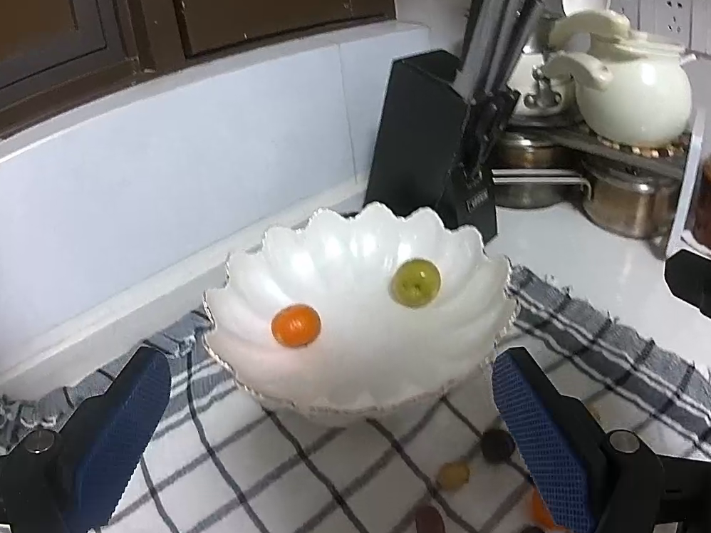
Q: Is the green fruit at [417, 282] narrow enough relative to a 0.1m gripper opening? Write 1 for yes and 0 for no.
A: 1
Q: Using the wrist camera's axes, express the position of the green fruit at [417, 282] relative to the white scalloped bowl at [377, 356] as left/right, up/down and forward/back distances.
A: right 0.041m, up 0.066m, forward 0.028m
